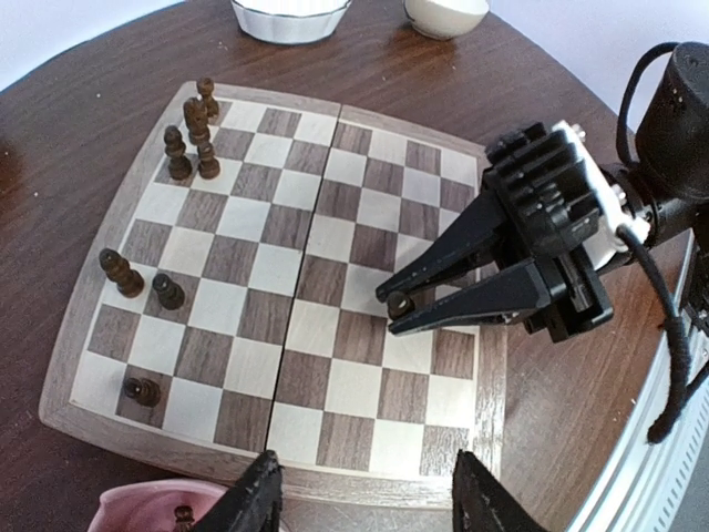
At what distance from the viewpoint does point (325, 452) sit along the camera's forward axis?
186mm

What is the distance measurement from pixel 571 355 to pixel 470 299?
0.170m

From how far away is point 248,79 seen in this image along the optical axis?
1.047ft

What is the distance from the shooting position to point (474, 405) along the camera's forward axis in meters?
0.215

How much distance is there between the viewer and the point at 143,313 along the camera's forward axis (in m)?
0.193

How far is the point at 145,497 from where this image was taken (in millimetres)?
152

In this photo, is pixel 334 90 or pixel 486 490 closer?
pixel 486 490

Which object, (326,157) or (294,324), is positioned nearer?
(294,324)

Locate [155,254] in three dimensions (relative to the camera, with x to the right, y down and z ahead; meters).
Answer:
(-0.131, -0.014, 0.209)

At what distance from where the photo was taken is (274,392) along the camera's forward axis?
7.62 inches

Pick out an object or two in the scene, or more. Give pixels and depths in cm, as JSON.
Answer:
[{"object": "board", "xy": [332, 239], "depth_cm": 23.8}]

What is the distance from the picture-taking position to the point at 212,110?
0.256 metres

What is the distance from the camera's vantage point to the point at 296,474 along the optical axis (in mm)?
178

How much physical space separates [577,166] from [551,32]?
618 millimetres

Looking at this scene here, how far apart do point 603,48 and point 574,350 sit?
1.682 feet

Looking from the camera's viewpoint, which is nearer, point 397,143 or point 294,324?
point 294,324

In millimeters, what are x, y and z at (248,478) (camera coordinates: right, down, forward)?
(-27, 47, 75)

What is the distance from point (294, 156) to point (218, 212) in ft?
0.229
